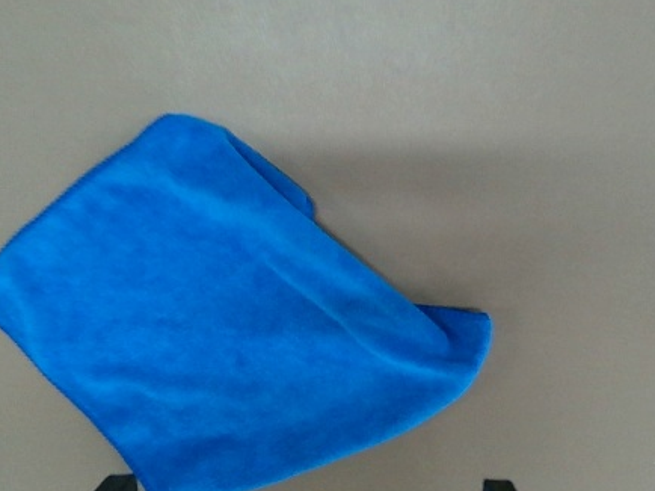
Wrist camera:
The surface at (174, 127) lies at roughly 38 cm from the camera.
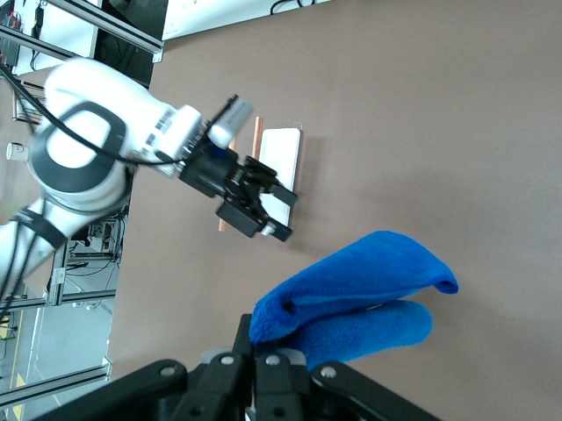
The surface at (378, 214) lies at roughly 64 cm from the camera.
